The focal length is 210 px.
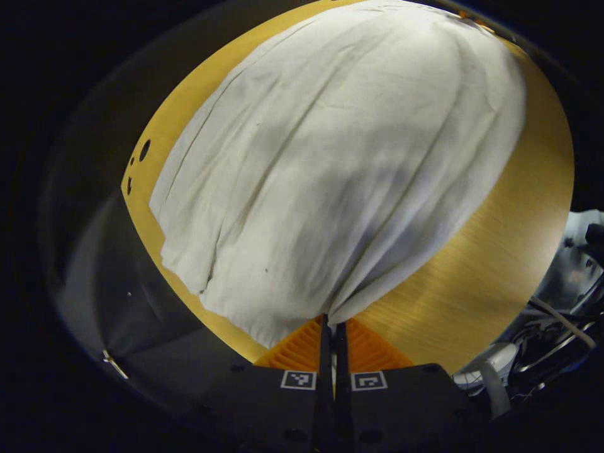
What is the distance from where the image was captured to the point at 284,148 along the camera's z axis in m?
0.142

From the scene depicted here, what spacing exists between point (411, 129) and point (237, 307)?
0.209m

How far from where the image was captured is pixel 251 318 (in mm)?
156

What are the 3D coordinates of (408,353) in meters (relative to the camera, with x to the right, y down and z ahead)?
(0.077, 0.114, 0.110)

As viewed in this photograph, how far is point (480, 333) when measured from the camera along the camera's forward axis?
0.283 feet

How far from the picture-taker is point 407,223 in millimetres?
104

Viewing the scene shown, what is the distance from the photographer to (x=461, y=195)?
9.0 centimetres

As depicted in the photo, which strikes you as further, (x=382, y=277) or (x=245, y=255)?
(x=245, y=255)

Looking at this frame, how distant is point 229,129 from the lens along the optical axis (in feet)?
0.561

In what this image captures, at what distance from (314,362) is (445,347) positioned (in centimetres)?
11.2

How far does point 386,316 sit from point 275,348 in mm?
80

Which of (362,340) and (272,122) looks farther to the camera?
(272,122)

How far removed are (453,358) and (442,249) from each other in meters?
0.114

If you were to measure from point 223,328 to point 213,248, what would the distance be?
10.7 centimetres

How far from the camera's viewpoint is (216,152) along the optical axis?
175mm

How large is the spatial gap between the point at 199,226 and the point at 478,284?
23.4cm

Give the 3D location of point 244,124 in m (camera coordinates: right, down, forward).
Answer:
(-0.058, -0.107, 0.162)

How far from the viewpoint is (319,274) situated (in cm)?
13.0

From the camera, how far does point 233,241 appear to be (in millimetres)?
159

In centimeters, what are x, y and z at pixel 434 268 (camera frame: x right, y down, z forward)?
(8.4, 3.2, 10.7)
